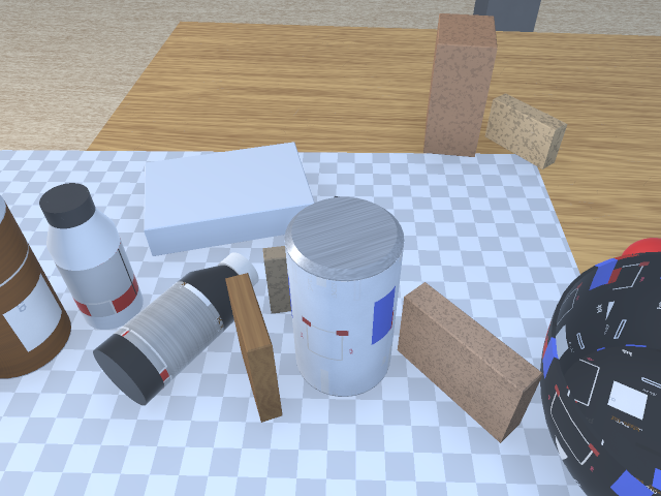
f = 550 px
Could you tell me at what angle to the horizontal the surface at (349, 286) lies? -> 90 degrees
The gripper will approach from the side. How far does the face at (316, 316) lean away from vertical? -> 0 degrees
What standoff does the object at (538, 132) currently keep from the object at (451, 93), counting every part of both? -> 1.1 cm
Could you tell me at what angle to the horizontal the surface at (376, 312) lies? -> 90 degrees
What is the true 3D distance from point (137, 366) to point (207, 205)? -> 16.6 cm
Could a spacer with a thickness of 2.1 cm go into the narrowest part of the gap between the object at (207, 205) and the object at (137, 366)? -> yes
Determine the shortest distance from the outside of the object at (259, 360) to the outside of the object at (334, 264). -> 1.9 cm
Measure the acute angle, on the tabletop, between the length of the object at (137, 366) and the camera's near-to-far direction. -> 36 degrees
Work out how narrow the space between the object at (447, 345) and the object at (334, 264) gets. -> 0.6 cm
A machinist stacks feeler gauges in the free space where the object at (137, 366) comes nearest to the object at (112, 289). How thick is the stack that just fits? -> 2.6 cm
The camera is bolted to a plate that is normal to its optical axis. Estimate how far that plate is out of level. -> 45 degrees
